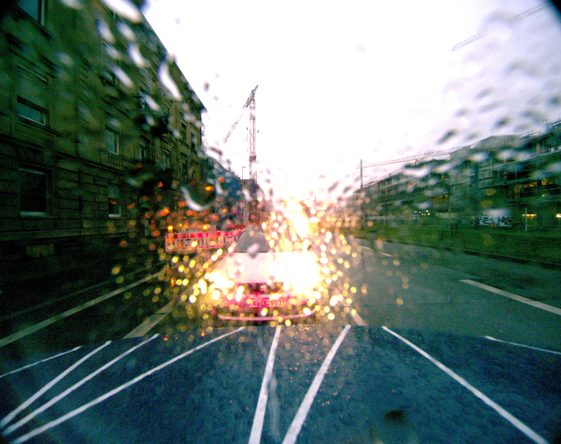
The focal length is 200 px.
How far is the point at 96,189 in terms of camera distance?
10353 millimetres

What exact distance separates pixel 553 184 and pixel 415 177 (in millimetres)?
31423

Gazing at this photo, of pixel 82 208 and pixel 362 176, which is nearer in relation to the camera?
pixel 82 208

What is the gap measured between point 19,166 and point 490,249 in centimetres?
1983

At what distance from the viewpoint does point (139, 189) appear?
13.5 meters

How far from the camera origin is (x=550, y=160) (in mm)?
37527

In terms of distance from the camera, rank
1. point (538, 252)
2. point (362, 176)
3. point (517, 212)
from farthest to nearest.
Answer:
point (517, 212) > point (362, 176) > point (538, 252)

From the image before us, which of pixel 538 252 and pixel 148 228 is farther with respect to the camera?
pixel 148 228

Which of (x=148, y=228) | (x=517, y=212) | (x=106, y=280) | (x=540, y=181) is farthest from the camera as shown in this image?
(x=517, y=212)

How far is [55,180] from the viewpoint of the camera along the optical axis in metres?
8.60

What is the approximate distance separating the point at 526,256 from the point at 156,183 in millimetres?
19316

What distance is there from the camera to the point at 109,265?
785 cm

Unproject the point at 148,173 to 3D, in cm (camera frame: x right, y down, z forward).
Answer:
(-838, -306, 1296)

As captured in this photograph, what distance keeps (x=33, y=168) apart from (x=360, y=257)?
13.3m

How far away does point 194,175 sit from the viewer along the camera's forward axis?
897 inches

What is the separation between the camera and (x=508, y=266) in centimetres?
637

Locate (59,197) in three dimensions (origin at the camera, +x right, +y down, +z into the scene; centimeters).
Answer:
(-940, -105, 869)

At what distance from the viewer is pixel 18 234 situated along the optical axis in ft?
24.1

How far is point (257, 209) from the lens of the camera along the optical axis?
35.9 meters

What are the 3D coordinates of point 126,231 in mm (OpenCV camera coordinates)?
(-9238, 597, 12258)

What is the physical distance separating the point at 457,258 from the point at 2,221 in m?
16.2

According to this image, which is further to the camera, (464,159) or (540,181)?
(464,159)

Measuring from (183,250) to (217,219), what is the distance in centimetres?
1450
